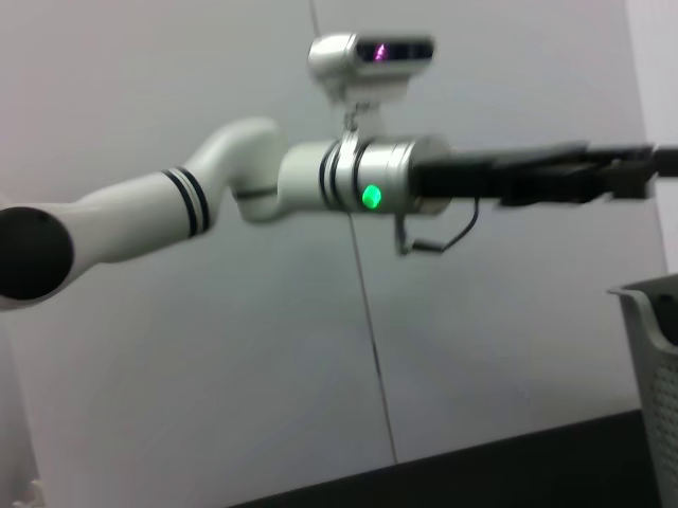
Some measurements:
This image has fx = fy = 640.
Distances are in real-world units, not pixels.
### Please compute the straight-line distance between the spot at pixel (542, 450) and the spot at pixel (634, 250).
About 28.9 centimeters

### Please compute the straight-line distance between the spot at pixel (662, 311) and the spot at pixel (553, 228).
About 36.5 centimeters

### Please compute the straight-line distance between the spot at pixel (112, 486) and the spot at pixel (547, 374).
About 53.8 centimeters

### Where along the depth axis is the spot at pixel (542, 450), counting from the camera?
About 75.9 centimeters

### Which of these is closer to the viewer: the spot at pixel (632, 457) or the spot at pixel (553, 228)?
The spot at pixel (632, 457)

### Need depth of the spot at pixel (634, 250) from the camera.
About 84.3 centimeters

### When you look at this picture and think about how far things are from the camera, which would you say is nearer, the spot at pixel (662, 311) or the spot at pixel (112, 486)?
The spot at pixel (662, 311)

